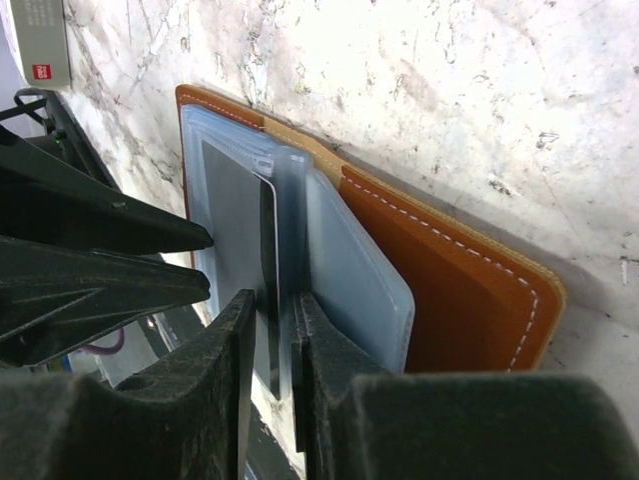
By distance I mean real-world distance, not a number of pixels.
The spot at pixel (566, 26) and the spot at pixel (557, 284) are 0.043 m apart.
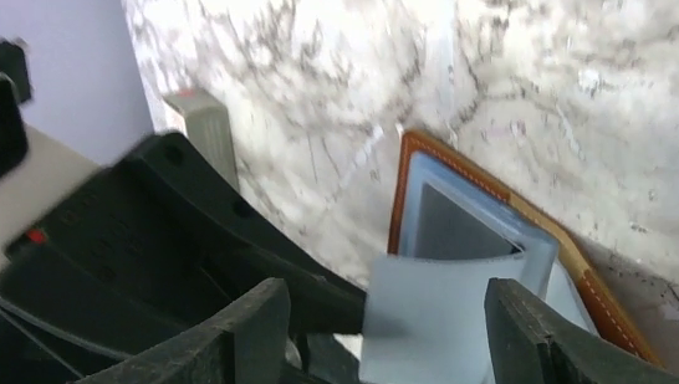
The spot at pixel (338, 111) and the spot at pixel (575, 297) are 0.159 m apart.
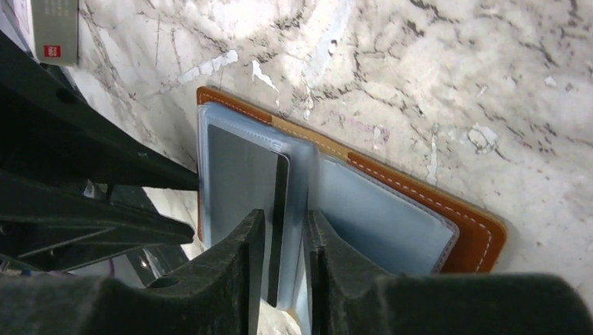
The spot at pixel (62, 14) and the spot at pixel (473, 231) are 0.356 m apart.
